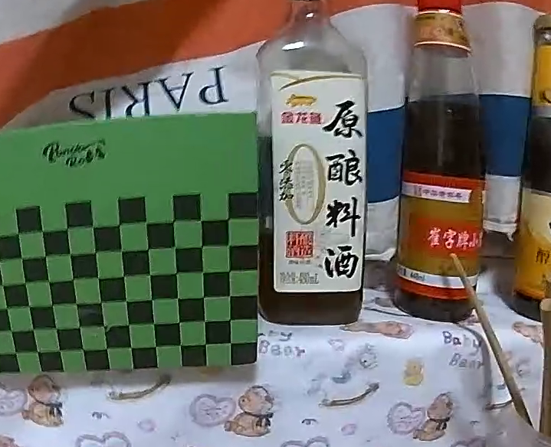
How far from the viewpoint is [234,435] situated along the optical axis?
0.27m

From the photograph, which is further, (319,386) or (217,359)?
(319,386)

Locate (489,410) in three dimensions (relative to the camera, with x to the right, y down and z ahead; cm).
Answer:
(16.2, 12.6, 30.2)

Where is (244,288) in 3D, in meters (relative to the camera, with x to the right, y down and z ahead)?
(-0.016, 0.032, 0.234)

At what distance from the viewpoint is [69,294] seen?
8.56 inches

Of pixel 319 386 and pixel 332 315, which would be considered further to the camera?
pixel 332 315

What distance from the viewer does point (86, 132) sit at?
20.7cm

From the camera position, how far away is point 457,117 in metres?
0.30

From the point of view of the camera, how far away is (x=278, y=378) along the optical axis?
0.27m

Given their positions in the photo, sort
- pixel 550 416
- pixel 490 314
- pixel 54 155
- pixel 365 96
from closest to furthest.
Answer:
1. pixel 54 155
2. pixel 550 416
3. pixel 365 96
4. pixel 490 314

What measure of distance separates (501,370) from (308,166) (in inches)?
7.04

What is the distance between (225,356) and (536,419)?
0.820 feet

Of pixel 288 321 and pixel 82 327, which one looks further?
pixel 288 321

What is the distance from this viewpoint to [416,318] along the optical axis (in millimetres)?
317

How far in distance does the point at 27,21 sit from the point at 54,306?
0.602ft

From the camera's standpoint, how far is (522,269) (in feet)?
1.11

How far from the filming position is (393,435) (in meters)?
0.29

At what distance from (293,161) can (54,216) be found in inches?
5.52

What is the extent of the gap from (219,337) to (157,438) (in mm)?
86

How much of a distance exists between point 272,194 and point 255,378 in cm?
11.1

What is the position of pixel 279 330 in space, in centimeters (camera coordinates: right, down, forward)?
(0.3, 6.5, 28.5)

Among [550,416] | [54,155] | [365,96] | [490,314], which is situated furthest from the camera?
[490,314]

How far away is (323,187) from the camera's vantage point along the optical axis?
0.29m
